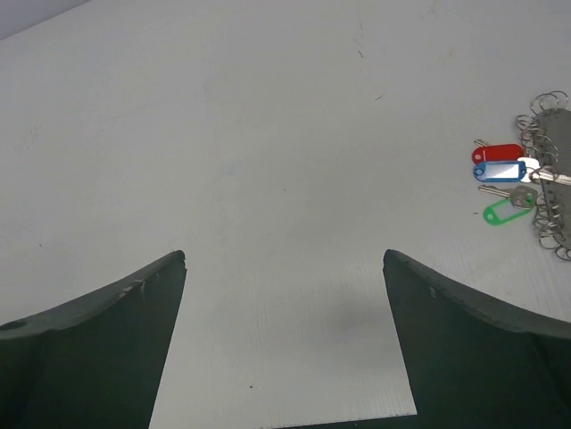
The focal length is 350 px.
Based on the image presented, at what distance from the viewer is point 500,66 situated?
0.39 m

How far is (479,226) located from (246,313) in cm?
26.9

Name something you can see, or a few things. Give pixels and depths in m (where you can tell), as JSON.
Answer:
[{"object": "keys", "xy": [501, 171], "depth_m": 0.359}, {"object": "keyring", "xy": [551, 180]}]

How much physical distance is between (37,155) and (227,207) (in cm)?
36.1

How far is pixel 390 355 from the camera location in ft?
1.15

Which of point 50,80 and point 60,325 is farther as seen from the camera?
point 50,80

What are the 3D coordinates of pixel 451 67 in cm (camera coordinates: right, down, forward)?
(19.3, -17.7, 40.3)

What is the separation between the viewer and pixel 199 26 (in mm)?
525

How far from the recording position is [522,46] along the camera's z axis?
0.39 meters

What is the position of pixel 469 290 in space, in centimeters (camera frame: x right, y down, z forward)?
(5.3, 2.1, 10.0)

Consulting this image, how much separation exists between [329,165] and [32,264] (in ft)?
1.50

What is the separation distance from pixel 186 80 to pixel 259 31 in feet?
0.41

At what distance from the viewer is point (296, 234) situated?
40.8 centimetres

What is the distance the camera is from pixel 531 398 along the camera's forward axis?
6.3cm

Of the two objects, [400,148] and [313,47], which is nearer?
[400,148]

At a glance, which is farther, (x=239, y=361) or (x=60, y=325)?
(x=239, y=361)

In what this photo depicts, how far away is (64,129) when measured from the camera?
55.5cm

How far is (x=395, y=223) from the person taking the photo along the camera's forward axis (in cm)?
38.0
